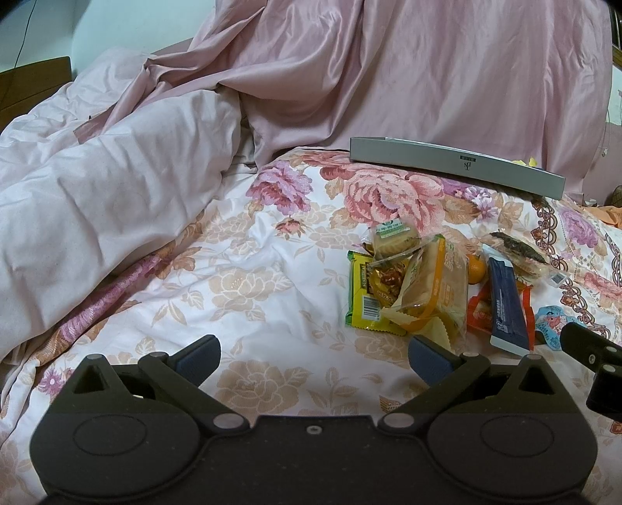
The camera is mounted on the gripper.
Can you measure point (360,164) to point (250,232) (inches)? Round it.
8 in
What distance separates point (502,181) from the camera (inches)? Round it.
14 in
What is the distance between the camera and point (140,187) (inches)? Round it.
11 in
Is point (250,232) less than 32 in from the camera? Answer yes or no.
Yes
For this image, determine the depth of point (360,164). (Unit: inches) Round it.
17 in
